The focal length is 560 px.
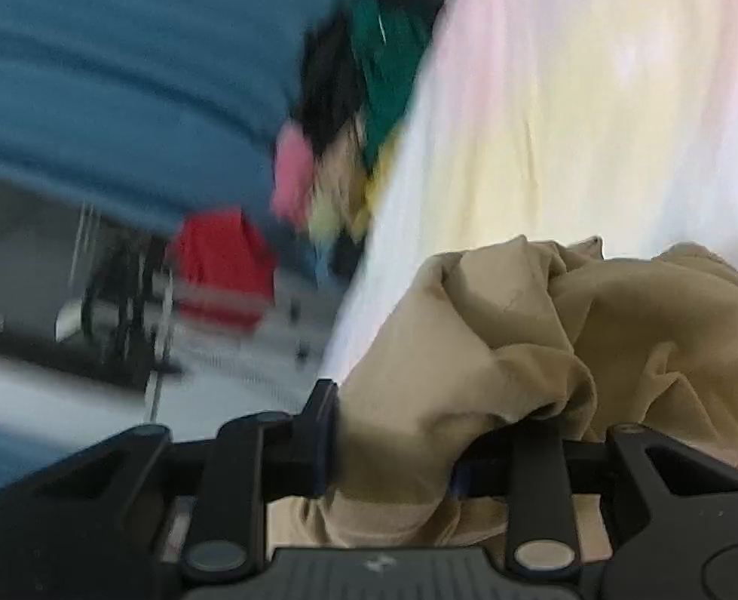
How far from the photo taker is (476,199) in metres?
0.52

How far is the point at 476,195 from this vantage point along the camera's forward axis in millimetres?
525

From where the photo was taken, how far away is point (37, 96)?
1.33m

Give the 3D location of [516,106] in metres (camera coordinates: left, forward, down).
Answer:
(-0.140, 0.496, -0.182)

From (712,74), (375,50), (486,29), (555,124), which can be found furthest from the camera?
(375,50)

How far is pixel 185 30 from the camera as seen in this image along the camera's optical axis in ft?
4.56

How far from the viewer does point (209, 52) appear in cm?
142.9

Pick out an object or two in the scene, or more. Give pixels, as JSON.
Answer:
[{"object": "garment", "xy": [561, 352]}]

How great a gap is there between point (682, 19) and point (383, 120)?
94.2 cm

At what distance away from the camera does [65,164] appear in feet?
4.67

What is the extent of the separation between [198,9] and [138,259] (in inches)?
28.35

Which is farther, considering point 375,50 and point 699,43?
point 375,50

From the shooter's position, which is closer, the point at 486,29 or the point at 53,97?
the point at 486,29

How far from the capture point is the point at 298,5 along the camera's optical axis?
1.44m

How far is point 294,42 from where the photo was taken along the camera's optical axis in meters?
1.48

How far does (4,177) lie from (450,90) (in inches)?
55.94

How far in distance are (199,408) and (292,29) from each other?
4.355 feet

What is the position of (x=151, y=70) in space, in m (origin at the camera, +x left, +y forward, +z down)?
(0.622, 1.405, -0.638)
